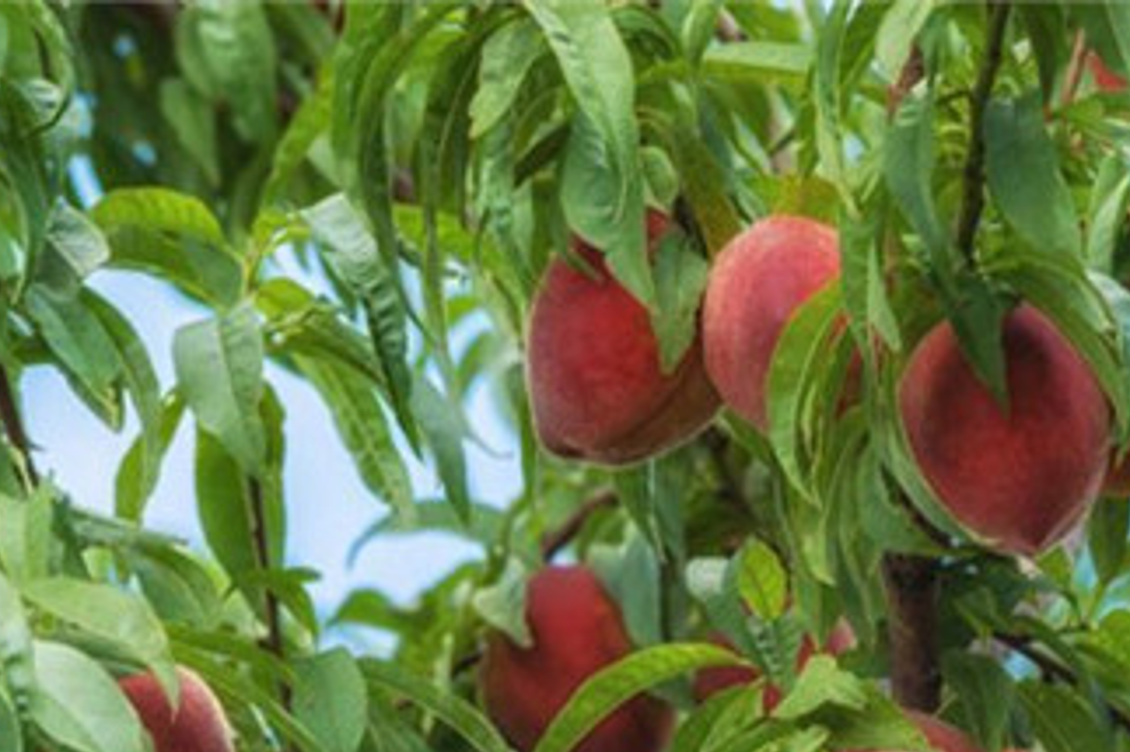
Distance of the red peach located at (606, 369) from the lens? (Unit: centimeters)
205.7
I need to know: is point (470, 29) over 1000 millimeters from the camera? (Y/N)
Y
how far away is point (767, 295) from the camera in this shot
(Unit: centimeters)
198.3
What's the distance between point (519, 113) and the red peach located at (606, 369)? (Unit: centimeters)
9.5
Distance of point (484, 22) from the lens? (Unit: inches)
81.4
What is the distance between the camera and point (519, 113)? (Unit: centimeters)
208.0
